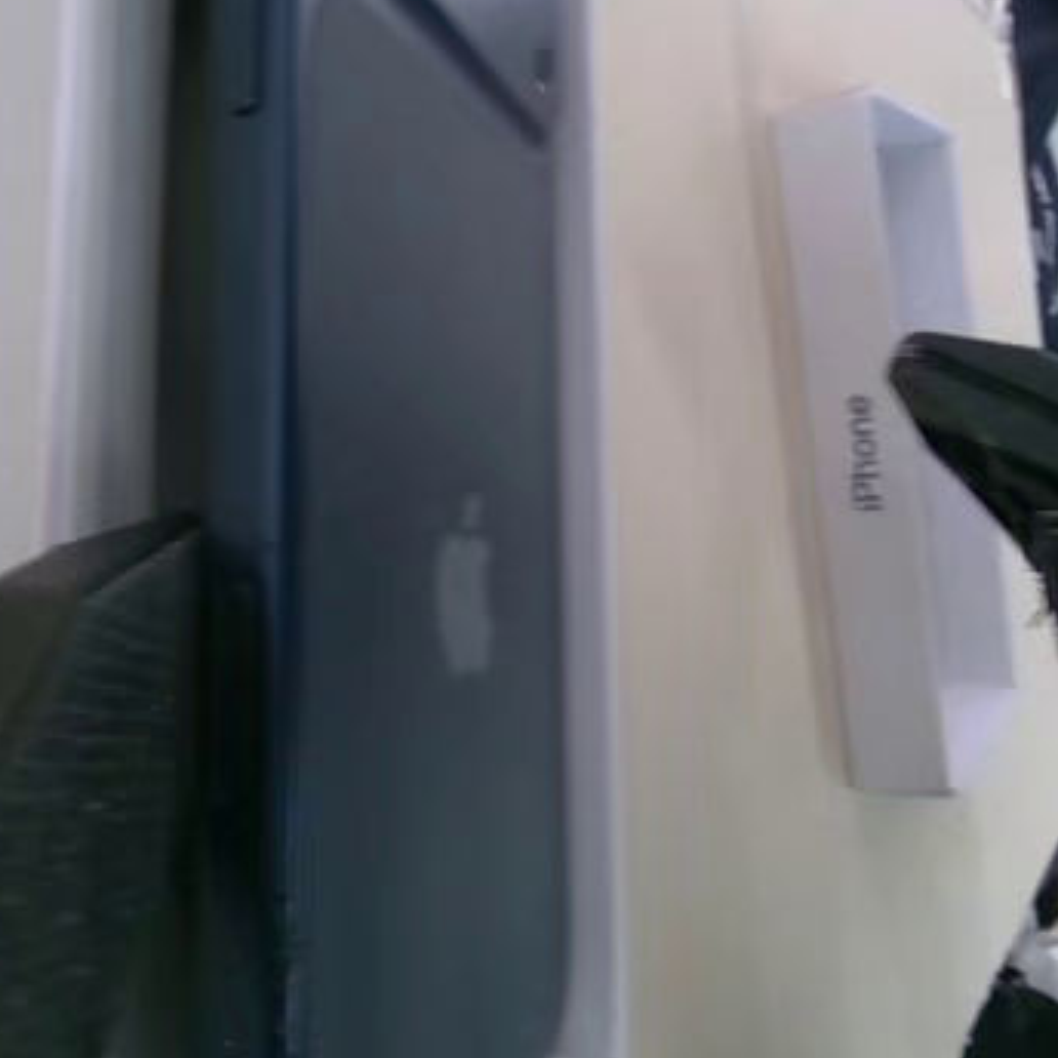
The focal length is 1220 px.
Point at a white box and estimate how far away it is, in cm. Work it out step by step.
Pixel: (911, 552)
Edge pixels: (853, 93), (939, 792)
Size in the image = √((939 − 853)² + (792 − 93)²) = 704 px
Real size ≈ 19.1 cm
Depth = focal length × real size ÷ size in the image = 1220 × 19.1 ÷ 704 = 33.1 cm
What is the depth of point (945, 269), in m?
0.40
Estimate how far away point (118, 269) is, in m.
0.10
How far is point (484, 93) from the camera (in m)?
0.15
